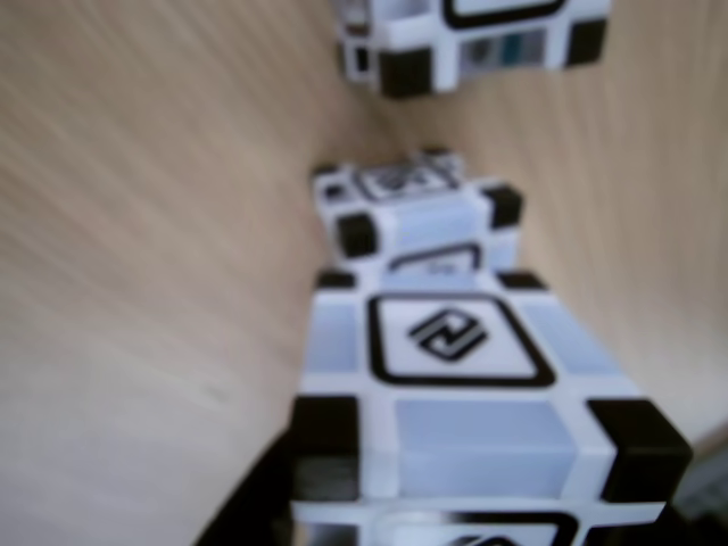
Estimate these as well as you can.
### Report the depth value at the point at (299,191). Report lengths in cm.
11.6cm.

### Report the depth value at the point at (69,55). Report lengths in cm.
9.5cm.

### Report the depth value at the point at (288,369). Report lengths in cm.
15.4cm.

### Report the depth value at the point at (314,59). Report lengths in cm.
9.8cm.

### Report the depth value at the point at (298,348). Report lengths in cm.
14.8cm.

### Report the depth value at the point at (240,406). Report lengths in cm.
16.8cm.

